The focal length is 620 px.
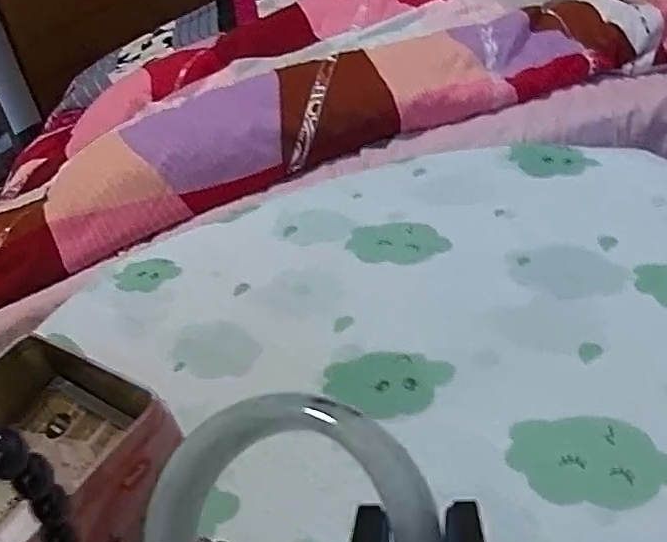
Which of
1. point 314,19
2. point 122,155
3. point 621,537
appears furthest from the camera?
point 314,19

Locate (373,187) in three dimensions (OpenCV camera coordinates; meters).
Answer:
(0.028, -0.061, 0.444)

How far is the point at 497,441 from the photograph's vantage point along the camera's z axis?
0.770 ft

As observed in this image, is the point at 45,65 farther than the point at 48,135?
Yes

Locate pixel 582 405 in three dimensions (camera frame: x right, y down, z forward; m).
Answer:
(0.103, 0.054, 0.235)

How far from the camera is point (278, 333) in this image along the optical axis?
0.34 metres

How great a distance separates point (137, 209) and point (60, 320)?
467 mm

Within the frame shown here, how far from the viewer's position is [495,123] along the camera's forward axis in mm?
909

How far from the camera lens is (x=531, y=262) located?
0.32 meters

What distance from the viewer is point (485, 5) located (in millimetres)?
1101

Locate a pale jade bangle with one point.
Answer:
[238,475]

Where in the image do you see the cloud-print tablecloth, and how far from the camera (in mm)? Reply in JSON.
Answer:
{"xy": [628, 305], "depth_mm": 272}

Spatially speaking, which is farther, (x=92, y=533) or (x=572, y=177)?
(x=572, y=177)

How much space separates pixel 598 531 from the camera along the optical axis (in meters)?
0.18

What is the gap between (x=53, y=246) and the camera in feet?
2.82

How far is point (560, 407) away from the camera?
23.8cm

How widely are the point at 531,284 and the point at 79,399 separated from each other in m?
0.27

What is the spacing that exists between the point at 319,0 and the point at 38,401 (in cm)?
106.8

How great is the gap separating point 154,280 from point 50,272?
51.7 cm
